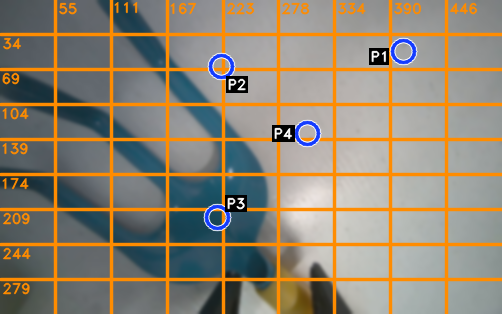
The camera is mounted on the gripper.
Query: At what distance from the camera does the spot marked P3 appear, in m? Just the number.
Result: 0.086
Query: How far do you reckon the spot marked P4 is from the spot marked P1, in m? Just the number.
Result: 0.070
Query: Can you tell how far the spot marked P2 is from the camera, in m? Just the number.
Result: 0.077
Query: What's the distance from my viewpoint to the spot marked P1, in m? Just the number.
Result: 0.097
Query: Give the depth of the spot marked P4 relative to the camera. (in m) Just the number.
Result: 0.091
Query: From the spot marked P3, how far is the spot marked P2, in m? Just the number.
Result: 0.065
